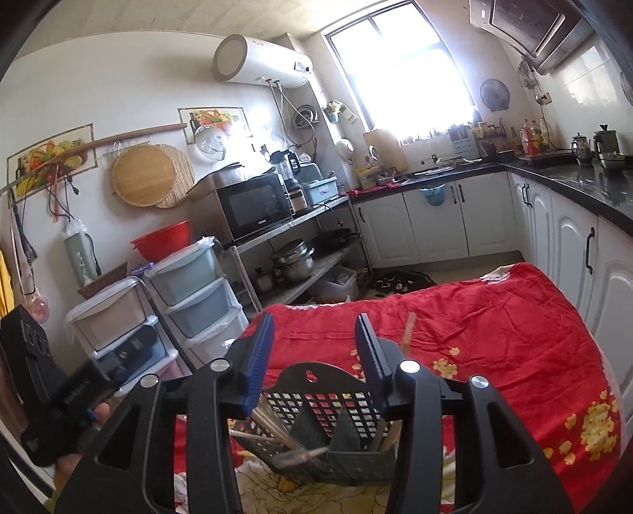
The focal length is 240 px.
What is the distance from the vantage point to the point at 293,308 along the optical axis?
28.39 inches

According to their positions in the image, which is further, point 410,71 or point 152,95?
point 410,71

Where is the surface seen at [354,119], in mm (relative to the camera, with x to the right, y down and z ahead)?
(405, -1418, 2123)

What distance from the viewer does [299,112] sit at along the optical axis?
1.934 m

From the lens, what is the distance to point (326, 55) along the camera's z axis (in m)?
1.942

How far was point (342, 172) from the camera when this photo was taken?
2.145 m

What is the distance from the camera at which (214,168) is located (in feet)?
4.587

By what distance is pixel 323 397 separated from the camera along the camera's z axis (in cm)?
24.7

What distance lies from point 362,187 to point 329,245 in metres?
0.820

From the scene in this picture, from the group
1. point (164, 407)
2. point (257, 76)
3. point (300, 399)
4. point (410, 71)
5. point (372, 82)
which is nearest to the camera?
point (164, 407)

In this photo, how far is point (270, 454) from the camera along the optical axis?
20.7 cm

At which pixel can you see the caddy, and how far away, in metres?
(317, 419), 0.253 metres

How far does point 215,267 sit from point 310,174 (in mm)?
1184

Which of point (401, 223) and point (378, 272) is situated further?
point (378, 272)

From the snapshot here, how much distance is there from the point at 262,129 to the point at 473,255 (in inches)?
76.58

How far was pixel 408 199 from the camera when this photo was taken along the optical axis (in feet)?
5.489

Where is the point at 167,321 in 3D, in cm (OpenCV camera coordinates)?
(-60.1, 25.1, 84.6)

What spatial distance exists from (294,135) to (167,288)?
5.908 ft
